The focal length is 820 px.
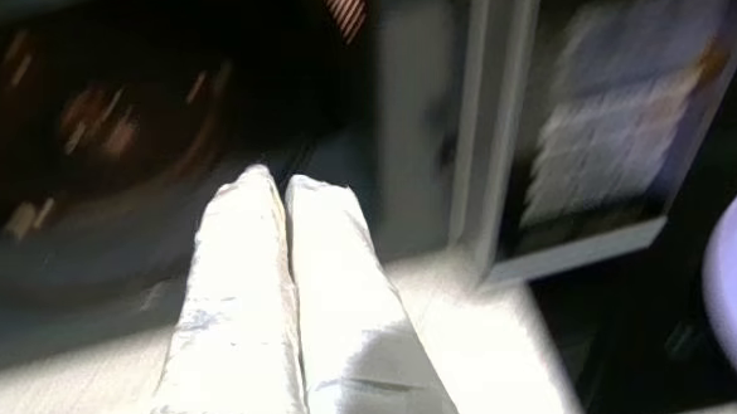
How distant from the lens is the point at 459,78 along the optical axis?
395mm

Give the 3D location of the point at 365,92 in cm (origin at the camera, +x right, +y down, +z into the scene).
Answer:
(-0.3, -5.5, 41.0)

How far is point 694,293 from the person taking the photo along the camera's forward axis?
19.39 inches

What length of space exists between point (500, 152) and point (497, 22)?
7.4 cm

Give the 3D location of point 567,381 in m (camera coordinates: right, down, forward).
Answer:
(0.104, 0.094, 0.464)

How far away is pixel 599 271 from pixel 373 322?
42.5 centimetres

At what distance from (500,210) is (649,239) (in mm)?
109

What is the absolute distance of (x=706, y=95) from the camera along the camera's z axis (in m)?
0.414

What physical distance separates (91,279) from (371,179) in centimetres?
16.6

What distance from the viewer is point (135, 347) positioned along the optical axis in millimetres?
473

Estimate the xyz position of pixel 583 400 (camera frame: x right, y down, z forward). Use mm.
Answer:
(110, 102, 457)

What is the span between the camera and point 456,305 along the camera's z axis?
0.493 m

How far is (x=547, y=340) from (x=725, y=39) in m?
0.178

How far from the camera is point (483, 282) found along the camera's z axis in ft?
1.605

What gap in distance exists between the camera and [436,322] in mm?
486

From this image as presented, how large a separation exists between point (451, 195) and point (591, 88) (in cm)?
10.5

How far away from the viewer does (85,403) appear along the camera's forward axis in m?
0.454

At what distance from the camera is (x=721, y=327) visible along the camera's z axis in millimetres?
481
